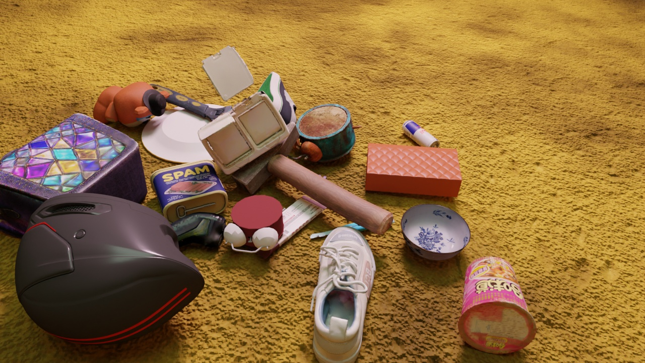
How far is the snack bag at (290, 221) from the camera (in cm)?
79.1
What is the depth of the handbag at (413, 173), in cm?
89.4
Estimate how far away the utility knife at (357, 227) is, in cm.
79.3
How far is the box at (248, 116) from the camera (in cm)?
76.7
